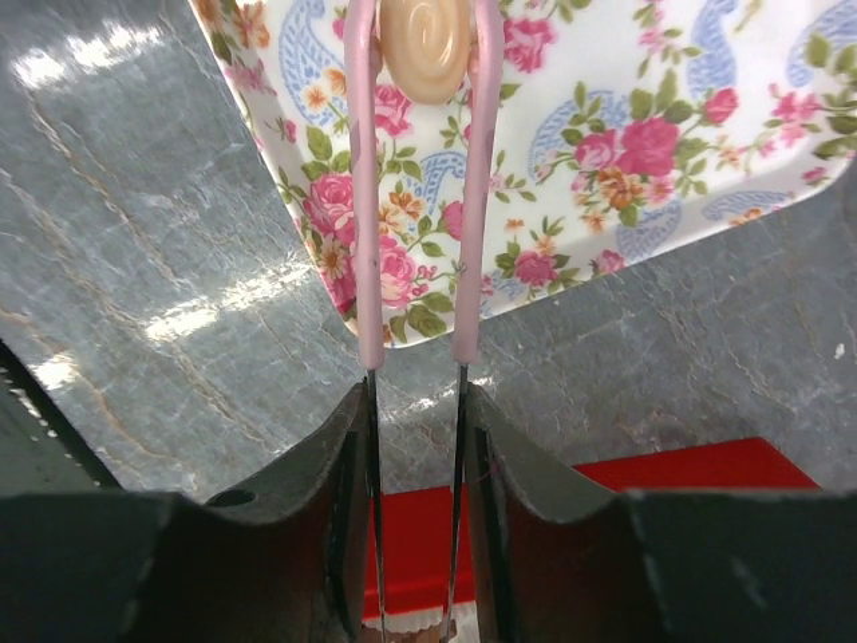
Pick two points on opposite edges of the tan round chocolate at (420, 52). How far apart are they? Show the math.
Real span ≈ 2.2 cm
Opposite edges: (382, 52), (470, 52)
Apparent span = 470 − 382 = 88 px
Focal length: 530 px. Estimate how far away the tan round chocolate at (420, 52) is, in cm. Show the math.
Distance = focal length × real span ÷ apparent span = 530 × 2.2 ÷ 88 = 13.2 cm
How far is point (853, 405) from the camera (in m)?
0.278
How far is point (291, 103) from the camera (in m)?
0.182
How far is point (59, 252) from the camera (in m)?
0.197
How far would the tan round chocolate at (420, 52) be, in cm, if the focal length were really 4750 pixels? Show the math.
Distance = focal length × real span ÷ apparent span = 4750 × 2.2 ÷ 88 = 118.8 cm
